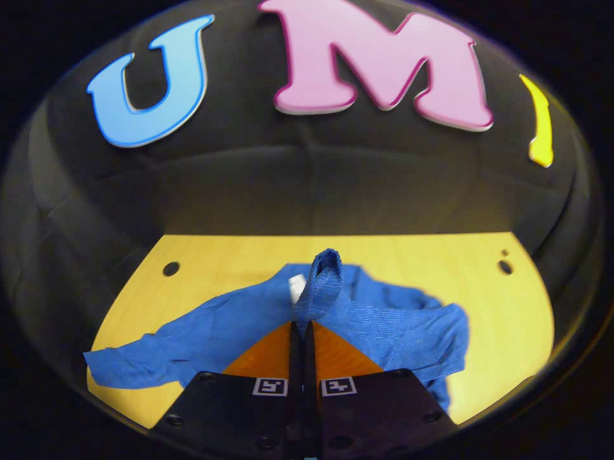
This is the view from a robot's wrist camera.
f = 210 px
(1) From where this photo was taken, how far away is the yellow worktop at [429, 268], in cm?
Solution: Maybe 39.1 centimetres.
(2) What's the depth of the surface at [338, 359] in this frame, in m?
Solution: That's 0.080 metres.
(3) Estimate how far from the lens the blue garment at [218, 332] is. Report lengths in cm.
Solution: It's 30.5 centimetres away.
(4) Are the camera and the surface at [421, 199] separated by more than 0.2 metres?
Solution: Yes.
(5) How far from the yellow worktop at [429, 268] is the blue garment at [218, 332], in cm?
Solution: It comes to 45.7 centimetres.
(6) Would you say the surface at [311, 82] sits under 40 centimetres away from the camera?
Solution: Yes.
